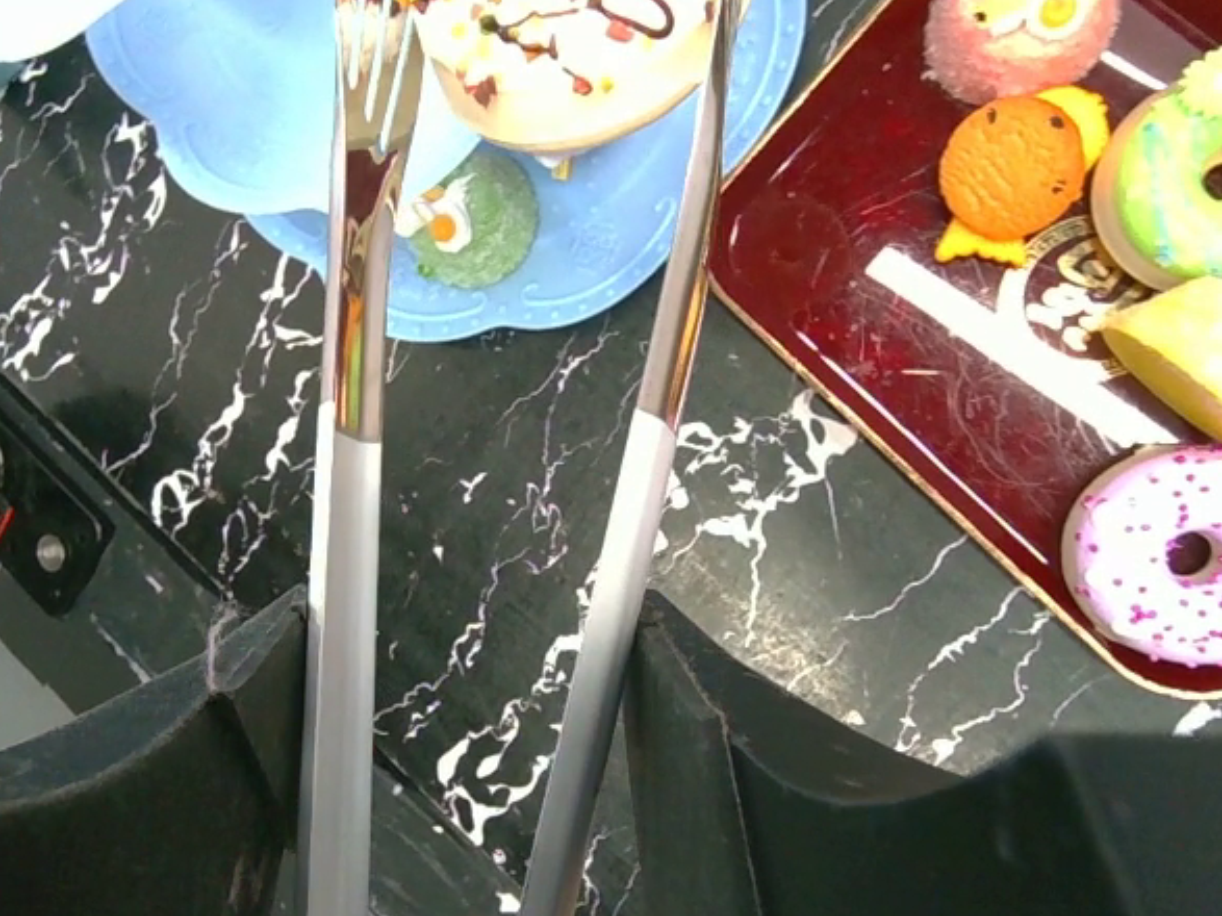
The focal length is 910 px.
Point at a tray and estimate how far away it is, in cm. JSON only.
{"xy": [950, 354], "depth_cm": 32.0}
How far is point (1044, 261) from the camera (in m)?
0.306
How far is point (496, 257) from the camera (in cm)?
36.6
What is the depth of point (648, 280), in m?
0.361
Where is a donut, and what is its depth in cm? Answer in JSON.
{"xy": [1214, 615], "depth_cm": 26.9}
